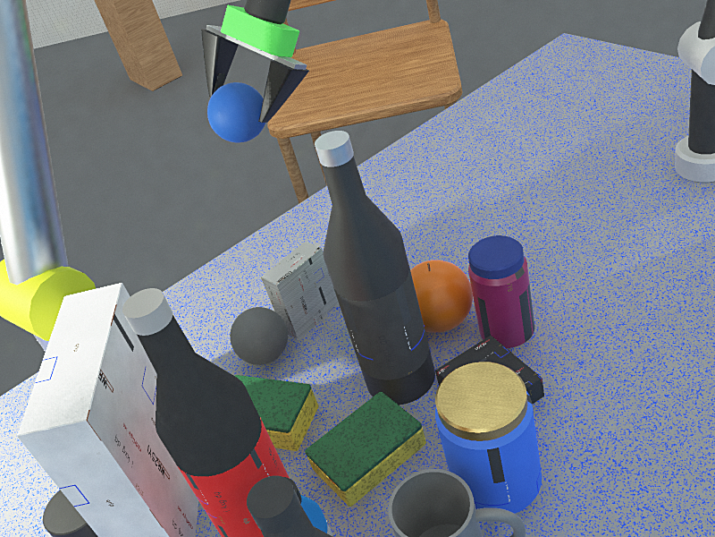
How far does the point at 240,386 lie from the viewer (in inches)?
23.82

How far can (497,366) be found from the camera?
0.65 m

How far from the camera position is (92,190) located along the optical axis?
8.754 ft

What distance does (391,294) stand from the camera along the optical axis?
2.342 feet

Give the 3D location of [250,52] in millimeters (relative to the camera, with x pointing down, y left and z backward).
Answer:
(-928, 459, -3297)

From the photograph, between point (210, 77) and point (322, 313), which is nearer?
point (210, 77)

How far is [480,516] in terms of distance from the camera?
60.6 centimetres

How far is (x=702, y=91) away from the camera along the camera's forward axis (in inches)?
35.51

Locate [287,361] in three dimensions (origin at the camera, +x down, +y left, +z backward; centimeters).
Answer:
(10.8, 8.2, -89.4)

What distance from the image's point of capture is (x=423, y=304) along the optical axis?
826 millimetres

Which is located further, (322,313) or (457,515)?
(322,313)

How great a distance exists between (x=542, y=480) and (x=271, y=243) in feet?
1.75

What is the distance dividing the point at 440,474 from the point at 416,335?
0.543 ft

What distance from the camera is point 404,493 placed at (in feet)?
2.09

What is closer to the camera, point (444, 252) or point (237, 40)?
point (237, 40)

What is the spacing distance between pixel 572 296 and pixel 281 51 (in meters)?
0.42

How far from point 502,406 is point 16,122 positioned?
479 millimetres

